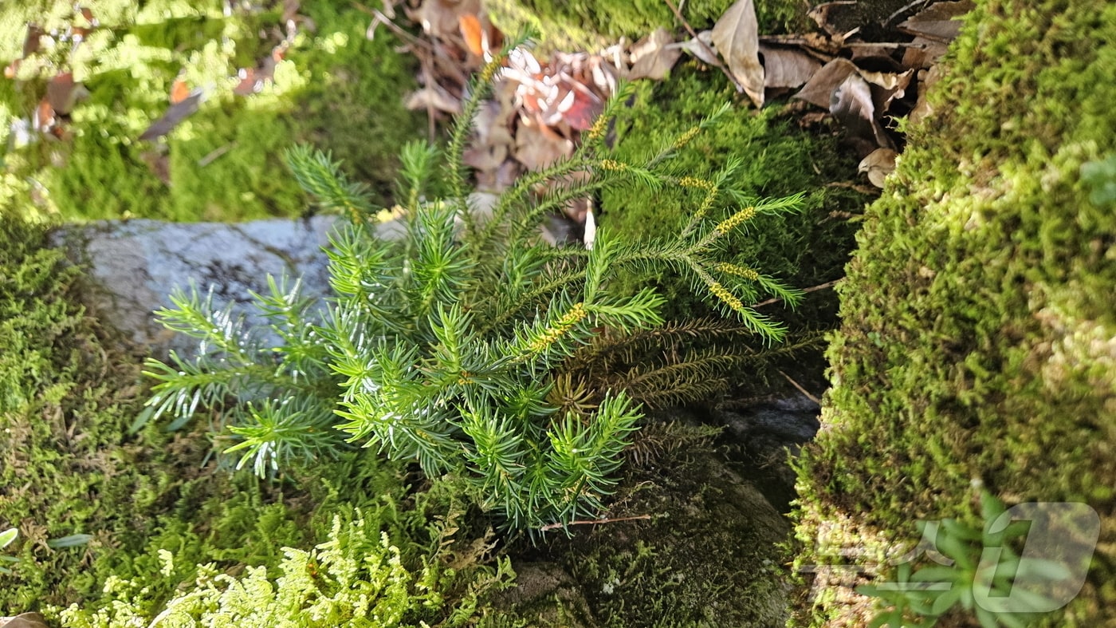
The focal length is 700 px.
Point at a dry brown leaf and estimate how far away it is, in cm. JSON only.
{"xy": [858, 113], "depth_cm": 21.2}
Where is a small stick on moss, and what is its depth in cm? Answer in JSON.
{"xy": [593, 522], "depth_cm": 19.7}
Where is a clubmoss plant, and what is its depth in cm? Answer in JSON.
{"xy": [465, 328], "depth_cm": 20.2}
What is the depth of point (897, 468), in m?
0.160
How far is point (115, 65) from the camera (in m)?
0.308
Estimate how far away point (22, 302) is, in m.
0.243
